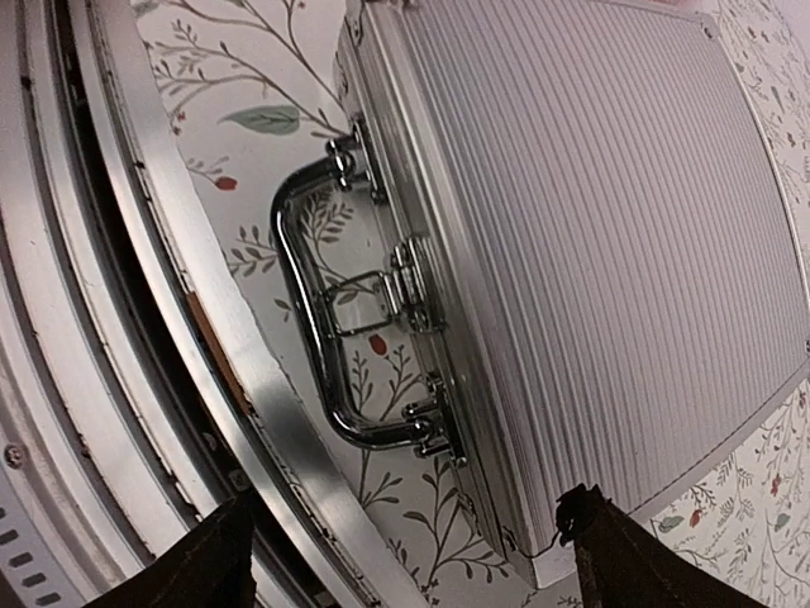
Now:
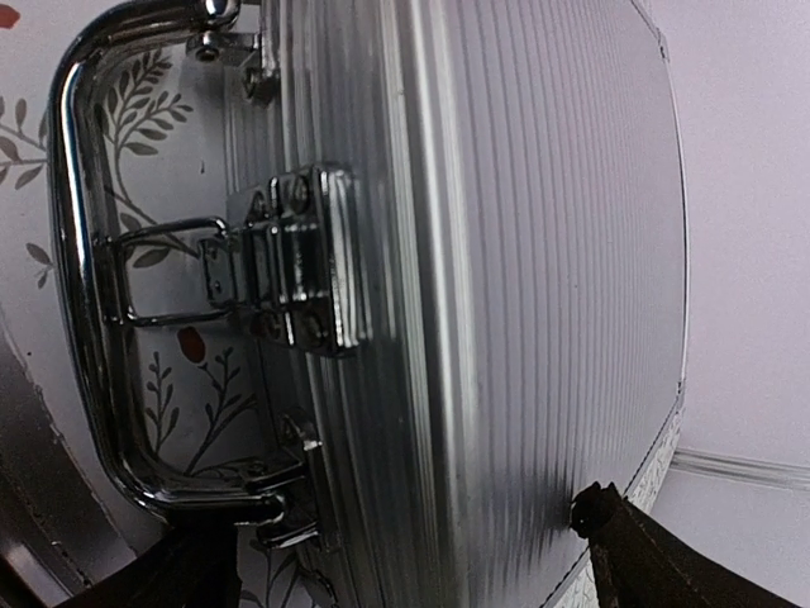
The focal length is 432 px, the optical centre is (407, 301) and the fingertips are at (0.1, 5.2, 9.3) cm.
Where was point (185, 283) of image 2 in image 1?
[369, 308]
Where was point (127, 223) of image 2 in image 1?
[329, 281]
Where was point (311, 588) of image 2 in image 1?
[466, 513]
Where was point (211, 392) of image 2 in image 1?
[393, 372]
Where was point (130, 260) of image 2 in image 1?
[335, 301]
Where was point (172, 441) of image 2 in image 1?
[370, 403]
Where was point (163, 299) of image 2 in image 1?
[358, 319]
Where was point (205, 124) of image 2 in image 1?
[363, 217]
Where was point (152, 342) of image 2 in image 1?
[353, 345]
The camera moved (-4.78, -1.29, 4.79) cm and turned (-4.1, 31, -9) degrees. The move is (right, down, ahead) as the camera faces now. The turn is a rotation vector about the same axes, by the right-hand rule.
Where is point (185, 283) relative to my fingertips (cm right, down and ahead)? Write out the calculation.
In image 1: (369, 308)
Lens distortion: too large to triangulate
Depth ~ 8.6 cm
Right of the camera ~ -4.8 cm
Down from the camera ~ -0.4 cm
From the fingertips = (right, down, depth) - fingertips = (-4.8, -0.4, 8.6) - (0.1, 5.2, 9.3) = (-4.9, -5.6, -0.7) cm
Between the fingers? no
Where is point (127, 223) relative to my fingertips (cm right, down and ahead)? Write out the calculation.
In image 1: (329, 281)
Lens distortion: too large to triangulate
Depth ~ 7.6 cm
Right of the camera ~ -5.8 cm
Down from the camera ~ -1.6 cm
From the fingertips = (right, down, depth) - fingertips = (-5.8, -1.6, 7.6) - (0.1, 5.2, 9.3) = (-5.9, -6.8, -1.7) cm
Between the fingers? no
